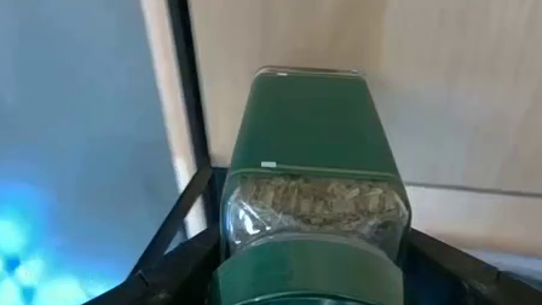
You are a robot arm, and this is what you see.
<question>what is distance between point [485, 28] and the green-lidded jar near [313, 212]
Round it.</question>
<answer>It's about 9 cm.</answer>
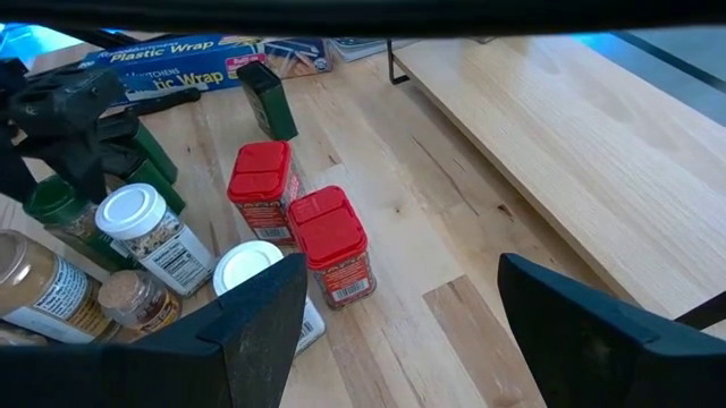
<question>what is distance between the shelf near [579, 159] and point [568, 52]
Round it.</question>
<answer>It's about 17 cm.</answer>
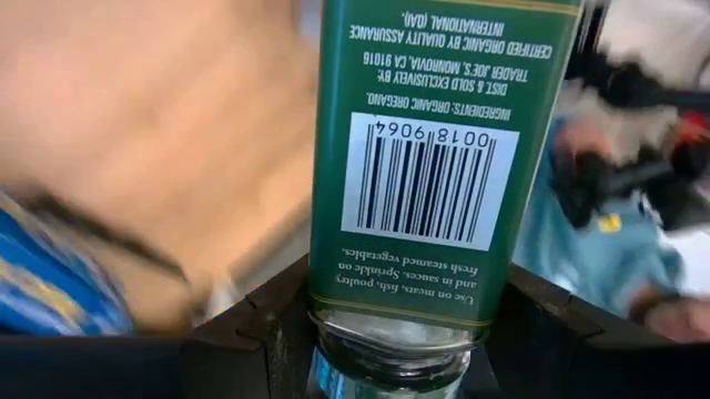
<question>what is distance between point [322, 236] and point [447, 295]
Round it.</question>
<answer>It's about 3 cm.</answer>
